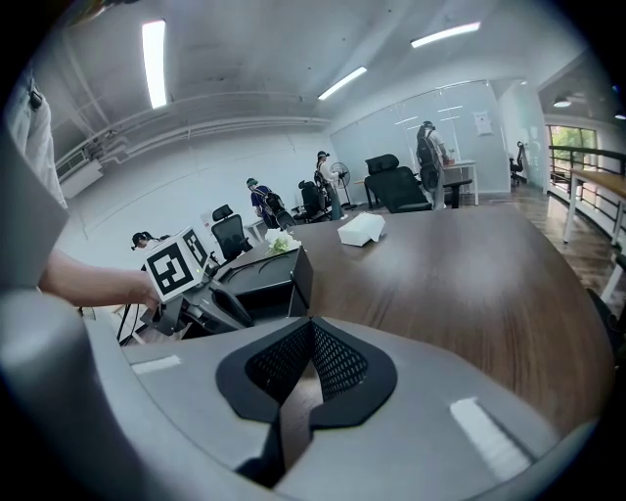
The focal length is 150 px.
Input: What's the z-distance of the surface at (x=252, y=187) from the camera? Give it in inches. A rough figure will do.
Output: Its depth is about 91 in.
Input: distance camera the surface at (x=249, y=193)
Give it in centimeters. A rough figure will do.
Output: Maybe 287 cm.
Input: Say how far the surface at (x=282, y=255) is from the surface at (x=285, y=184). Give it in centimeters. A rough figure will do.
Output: Just about 339 cm.
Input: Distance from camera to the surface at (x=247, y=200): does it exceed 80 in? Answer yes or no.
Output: yes
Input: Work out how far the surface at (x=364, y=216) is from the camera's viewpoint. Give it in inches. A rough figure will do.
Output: It's 18 in away.
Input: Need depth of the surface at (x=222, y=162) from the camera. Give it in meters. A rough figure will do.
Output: About 2.47 m from the camera.
